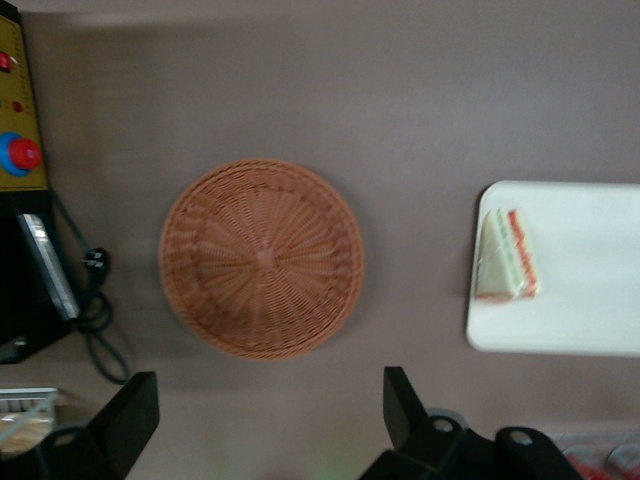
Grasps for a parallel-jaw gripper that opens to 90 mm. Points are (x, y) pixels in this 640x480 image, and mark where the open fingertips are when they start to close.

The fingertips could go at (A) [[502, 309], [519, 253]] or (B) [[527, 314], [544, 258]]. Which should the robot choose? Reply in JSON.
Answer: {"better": "A", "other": "slips"}

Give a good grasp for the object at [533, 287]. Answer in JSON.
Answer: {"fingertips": [[514, 309], [539, 256]]}

